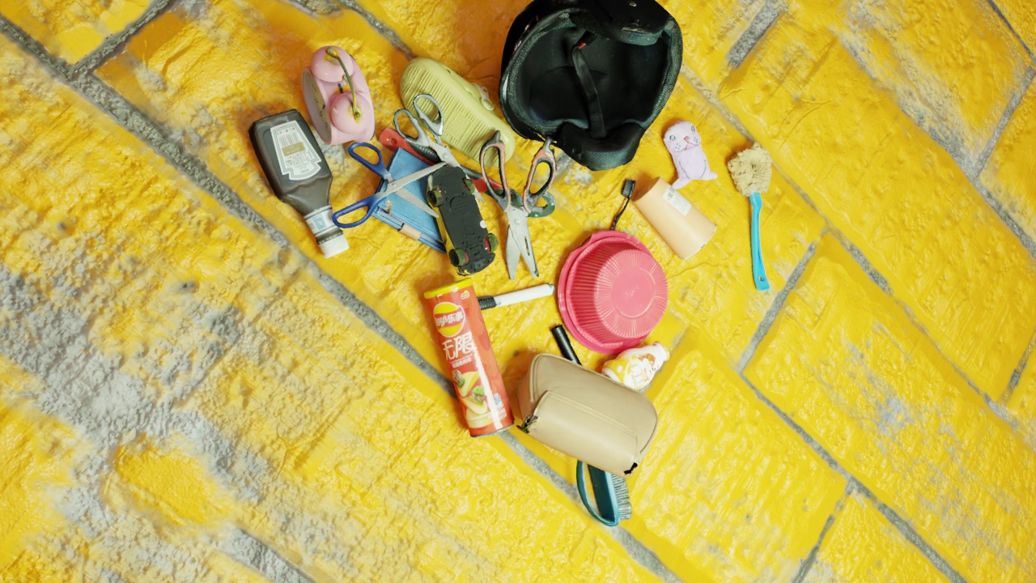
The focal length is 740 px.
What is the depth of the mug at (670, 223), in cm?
117.9
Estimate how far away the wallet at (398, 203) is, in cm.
104.1
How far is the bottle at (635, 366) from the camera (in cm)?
114.4
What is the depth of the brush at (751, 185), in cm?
126.6
